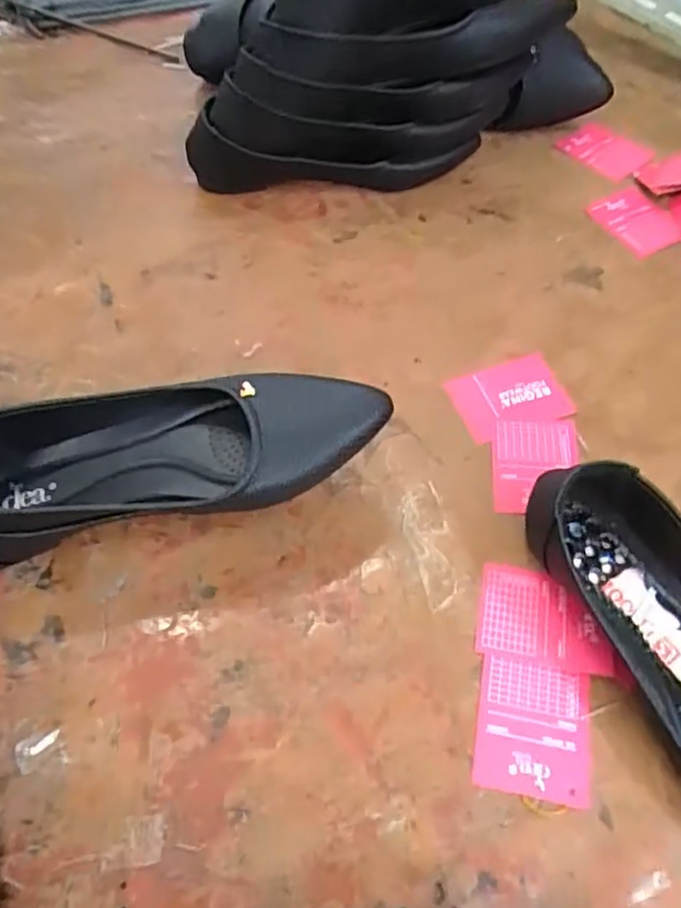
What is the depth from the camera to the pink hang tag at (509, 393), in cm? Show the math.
Edge pixels: (458, 415), (560, 383)
Real size parallel to the image plane ~ 7.4 cm
Apparent size = sqrt((560 - 458)**2 + (415 - 383)**2) = 107 px
Focal length ~ 660 px
Distance from the camera = focal length * real size / apparent size = 660 * 7.4 / 107 = 45.6 cm
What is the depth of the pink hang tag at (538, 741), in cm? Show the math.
Edge pixels: (532, 663), (533, 798)
Real size parallel to the image plane ~ 7.0 cm
Apparent size = sqrt((533 - 532)**2 + (798 - 663)**2) = 135 px
Distance from the camera = focal length * real size / apparent size = 660 * 7.0 / 135 = 34.2 cm
